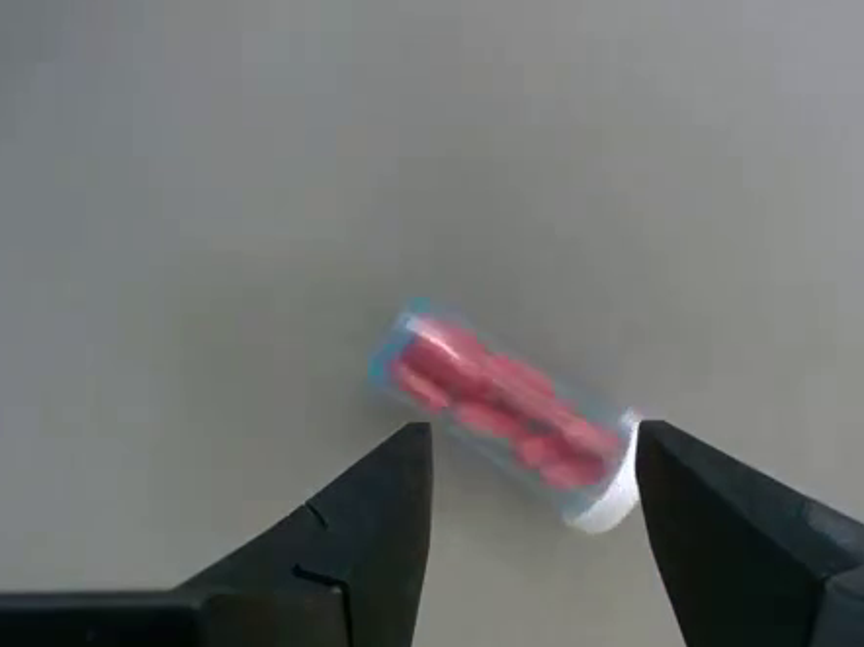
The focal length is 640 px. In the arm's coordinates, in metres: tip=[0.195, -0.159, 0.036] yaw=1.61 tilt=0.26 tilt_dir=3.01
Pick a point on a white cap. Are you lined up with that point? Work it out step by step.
White cap: pixel (616, 501)
Going straight down, the gripper lands at: (525, 423)
Error right in the picture ≈ 0.020 m
Error up in the picture ≈ -0.017 m
Picture right, in the arm's axes = (cos(yaw), sin(yaw)) = (cos(1.61), sin(1.61)) = (-0.039, 0.999)
Picture up, in the arm's axes = (-sin(yaw), cos(yaw)) = (-0.999, -0.039)
Move = error right × picture right + error up × picture up = 0.020 × (-0.039, 0.999) + (-0.017) × (-0.999, -0.039) = (0.016, 0.021) m
Target = tip + move = (0.195, -0.159) + (0.016, 0.021) = (0.211, -0.138) m
Length of the move = √(0.016² + 0.021²) = 0.026 m
Lined up (within 0.02 m)? 0.026 ≥ 0.02, so no
